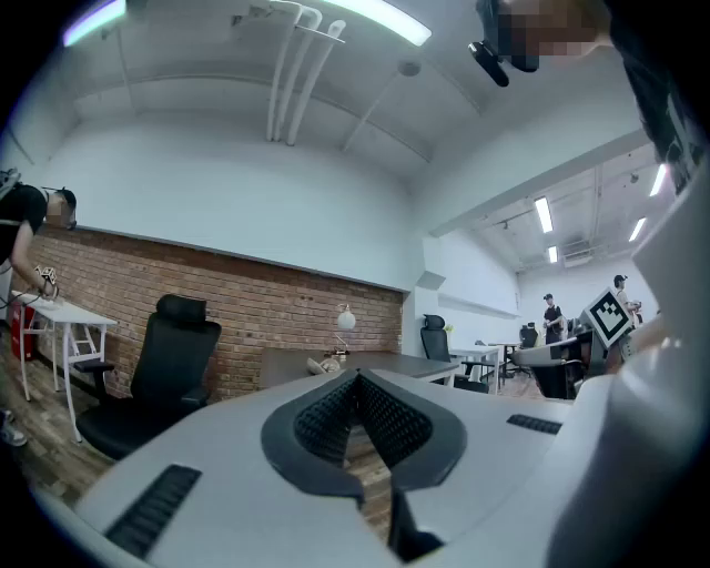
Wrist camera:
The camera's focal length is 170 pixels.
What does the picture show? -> A fisheye view from a gripper in a bright office-like room with a low brick wall, desks, black office chairs, a white lamp and several people working.
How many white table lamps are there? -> One white lamp.
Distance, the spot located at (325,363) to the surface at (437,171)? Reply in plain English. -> Straight-line distance, the spot located at (325,363) to the surface at (437,171): 2.50 m.
